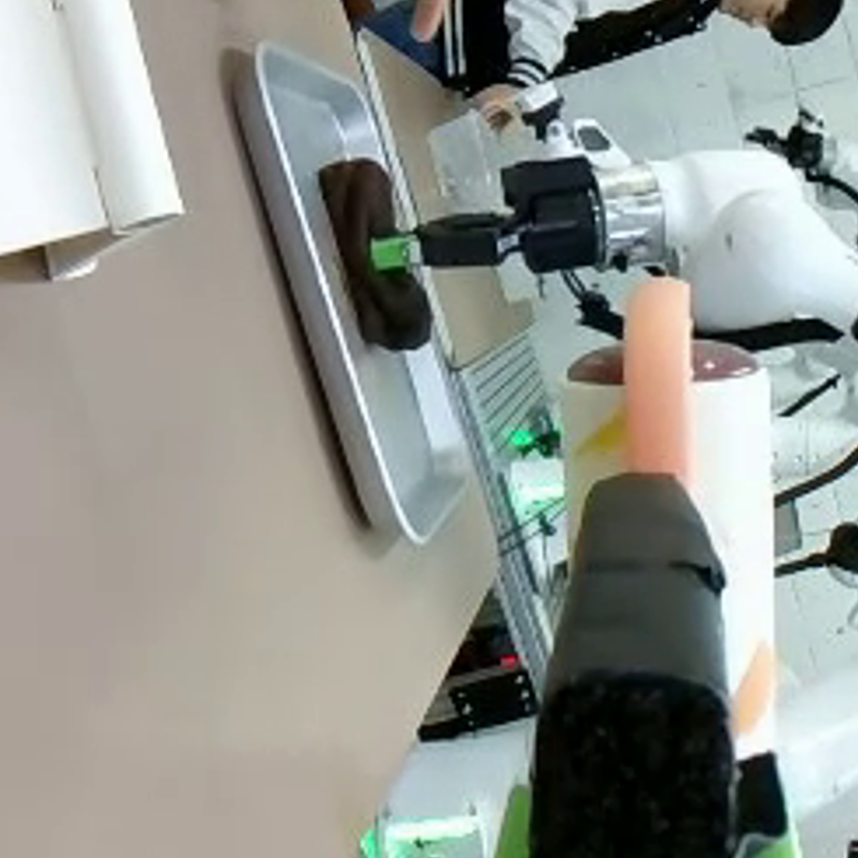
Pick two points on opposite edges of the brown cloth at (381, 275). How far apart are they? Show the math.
True size ≈ 15.1 cm
Opposite edges: (348, 164), (404, 348)
Apparent size = √((404 - 348)² + (348 - 164)²) = 192 px
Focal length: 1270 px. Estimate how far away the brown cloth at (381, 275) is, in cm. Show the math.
Distance = focal length · true size / apparent size = 1270 · 15.1 / 192 = 99.9 cm
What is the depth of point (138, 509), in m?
0.532
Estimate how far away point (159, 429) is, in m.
0.571
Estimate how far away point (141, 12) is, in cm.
66.5
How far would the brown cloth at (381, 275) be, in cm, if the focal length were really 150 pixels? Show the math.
Distance = focal length · true size / apparent size = 150 · 15.1 / 192 = 11.8 cm
